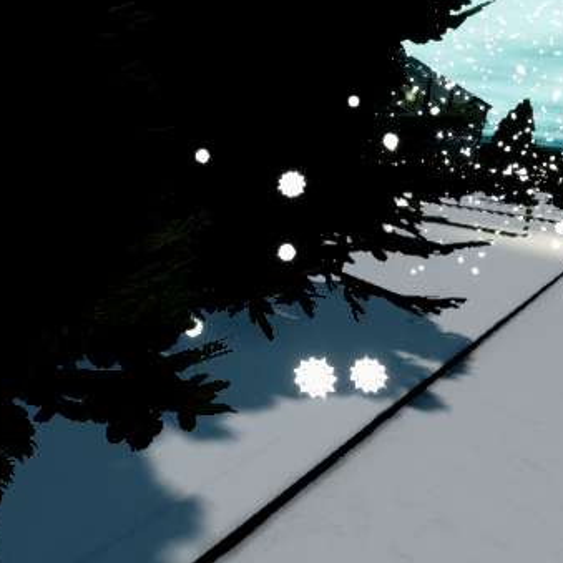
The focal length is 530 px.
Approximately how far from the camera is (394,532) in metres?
3.94

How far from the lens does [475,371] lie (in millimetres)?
7407

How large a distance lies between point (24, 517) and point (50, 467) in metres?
0.49

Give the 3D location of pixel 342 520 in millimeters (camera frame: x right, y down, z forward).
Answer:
(380, 1604, 3939)

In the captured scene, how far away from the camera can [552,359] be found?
27.9 ft

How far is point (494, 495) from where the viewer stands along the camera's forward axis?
463 cm

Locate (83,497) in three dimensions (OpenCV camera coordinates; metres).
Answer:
(-1.25, 1.32, 3.35)

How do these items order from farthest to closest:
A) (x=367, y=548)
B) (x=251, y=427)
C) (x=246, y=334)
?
1. (x=246, y=334)
2. (x=251, y=427)
3. (x=367, y=548)

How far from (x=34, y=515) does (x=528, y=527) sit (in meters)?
3.44

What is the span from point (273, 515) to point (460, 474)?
1.83 m

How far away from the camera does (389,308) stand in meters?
9.28

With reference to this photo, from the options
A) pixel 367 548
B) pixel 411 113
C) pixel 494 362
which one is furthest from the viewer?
pixel 411 113

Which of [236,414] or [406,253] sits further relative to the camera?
[406,253]

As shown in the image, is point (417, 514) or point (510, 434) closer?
point (417, 514)

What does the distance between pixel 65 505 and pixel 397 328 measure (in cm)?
581

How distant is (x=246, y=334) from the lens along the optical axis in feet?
22.2

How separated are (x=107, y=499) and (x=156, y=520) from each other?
380mm

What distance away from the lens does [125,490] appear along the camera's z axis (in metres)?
3.49

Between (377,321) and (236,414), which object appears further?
(377,321)

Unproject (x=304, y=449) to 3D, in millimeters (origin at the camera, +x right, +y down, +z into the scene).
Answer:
(141, 1273, 4365)

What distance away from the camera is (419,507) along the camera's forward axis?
4.28m

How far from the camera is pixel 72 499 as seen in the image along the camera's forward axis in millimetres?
3313

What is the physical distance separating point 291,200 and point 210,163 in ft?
4.83
